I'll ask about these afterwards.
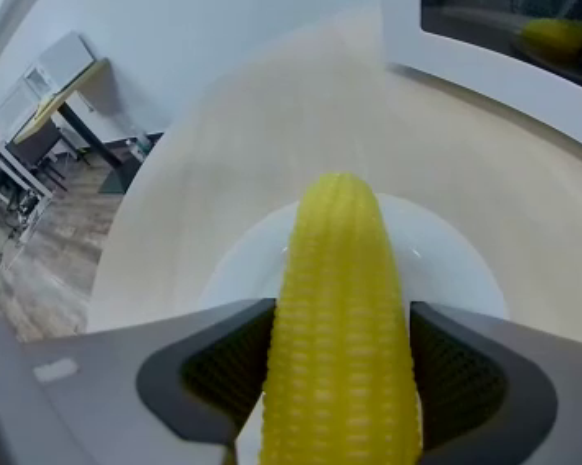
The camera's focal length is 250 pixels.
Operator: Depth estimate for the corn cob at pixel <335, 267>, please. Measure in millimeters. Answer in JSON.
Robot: {"value_mm": 97}
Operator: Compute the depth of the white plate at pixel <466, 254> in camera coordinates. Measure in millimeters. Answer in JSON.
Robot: {"value_mm": 107}
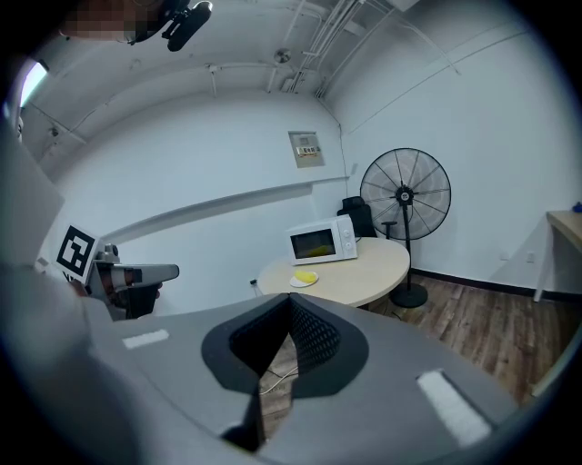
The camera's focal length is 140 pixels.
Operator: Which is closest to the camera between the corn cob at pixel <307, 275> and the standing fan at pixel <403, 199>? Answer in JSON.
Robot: {"value": "corn cob"}
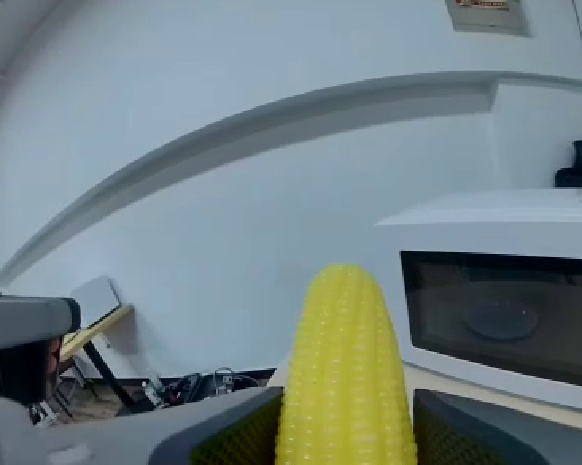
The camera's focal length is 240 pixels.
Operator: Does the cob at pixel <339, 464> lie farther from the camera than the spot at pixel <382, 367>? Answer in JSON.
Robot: {"value": false}
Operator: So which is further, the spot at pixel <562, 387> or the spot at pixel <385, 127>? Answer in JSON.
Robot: {"value": "spot at pixel <385, 127>"}
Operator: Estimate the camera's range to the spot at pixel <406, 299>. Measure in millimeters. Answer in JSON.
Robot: {"value_mm": 308}
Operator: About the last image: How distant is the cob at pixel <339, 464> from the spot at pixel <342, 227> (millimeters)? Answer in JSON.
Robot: {"value_mm": 1149}
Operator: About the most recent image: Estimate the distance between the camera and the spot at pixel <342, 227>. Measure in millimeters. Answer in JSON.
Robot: {"value_mm": 1167}
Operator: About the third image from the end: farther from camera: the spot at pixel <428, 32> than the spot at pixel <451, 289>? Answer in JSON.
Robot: {"value": true}
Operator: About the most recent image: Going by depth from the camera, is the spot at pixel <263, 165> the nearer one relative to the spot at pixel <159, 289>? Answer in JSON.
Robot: {"value": true}
